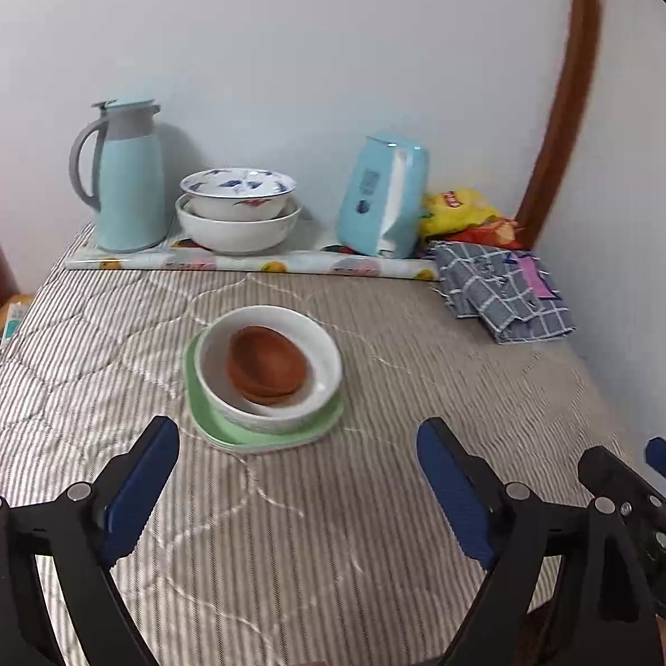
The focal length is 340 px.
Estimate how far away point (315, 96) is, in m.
0.496
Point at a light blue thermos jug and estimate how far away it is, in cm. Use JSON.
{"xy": [125, 199], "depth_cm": 43.5}
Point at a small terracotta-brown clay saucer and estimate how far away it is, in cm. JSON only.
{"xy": [265, 365], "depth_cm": 30.7}
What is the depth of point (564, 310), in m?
0.490
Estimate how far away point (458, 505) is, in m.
0.079
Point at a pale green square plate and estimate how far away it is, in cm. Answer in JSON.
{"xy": [221, 433], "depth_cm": 27.2}
